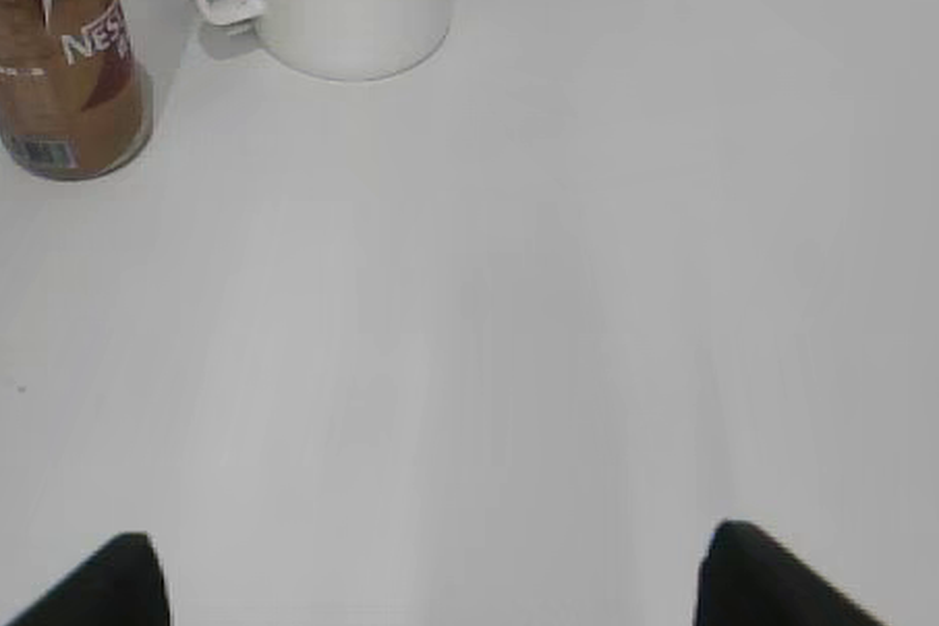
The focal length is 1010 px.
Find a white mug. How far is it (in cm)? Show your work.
Location: (343, 7)
Opposite edges: (197, 8), (452, 8)
Size in the image = 452 - 197 = 255 px
Real size ~ 10.2 cm
Distance = focal length * real size / size in the image = 1010 * 10.2 / 255 = 40.4 cm
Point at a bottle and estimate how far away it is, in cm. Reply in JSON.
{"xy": [38, 9], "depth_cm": 32.5}
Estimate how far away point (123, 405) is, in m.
0.322
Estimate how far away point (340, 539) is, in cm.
29.7
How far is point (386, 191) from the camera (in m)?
0.383
